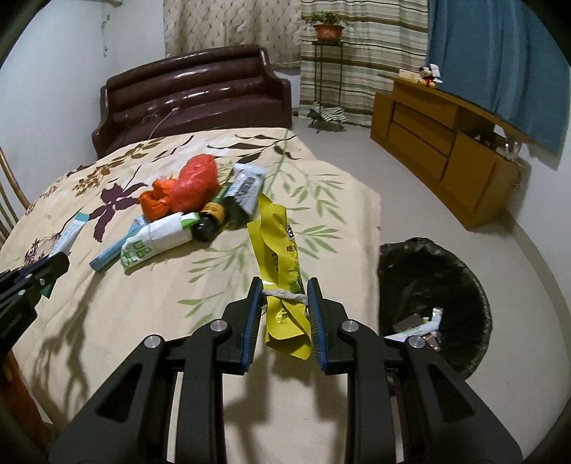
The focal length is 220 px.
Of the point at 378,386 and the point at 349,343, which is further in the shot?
the point at 349,343

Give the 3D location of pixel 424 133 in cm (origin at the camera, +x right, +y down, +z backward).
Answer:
(95.3, -66.7, -118.0)

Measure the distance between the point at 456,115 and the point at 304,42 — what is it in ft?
6.206

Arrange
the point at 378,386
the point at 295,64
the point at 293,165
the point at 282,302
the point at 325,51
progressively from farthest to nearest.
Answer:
the point at 295,64 > the point at 325,51 > the point at 293,165 > the point at 282,302 > the point at 378,386

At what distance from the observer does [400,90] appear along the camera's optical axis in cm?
123.1

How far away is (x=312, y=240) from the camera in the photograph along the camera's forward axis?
0.188m

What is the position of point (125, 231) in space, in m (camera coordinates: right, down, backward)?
(-0.185, 0.000, -0.206)

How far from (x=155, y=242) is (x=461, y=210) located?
1.460 meters

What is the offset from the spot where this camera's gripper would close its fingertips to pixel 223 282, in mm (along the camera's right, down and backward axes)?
(-50, 4, -35)

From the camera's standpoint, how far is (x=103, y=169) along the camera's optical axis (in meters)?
0.339

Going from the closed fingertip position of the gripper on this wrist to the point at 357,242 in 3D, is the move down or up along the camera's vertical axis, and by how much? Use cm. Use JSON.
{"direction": "up", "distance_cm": 2.6}

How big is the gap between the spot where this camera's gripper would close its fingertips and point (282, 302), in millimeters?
22

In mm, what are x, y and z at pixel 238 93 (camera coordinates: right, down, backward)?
(-490, -1416, -1918)

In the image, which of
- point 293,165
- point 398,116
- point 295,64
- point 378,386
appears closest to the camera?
point 378,386

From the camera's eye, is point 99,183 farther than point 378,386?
Yes

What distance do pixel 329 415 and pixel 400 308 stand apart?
0.302 metres

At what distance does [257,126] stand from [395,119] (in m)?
1.209

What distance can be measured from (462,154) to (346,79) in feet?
4.949

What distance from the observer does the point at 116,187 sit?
277mm

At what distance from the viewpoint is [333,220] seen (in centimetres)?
20.7

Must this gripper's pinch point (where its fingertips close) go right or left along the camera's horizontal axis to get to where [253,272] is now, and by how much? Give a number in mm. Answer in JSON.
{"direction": "left", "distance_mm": 26}

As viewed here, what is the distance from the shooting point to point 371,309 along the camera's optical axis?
16.0 centimetres

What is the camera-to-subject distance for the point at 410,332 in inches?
11.25

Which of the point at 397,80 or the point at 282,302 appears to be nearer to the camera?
the point at 282,302

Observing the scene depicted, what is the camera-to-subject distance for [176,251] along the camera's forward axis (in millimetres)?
188

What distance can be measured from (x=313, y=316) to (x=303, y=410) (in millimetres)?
69

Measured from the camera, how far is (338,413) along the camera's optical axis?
93 millimetres
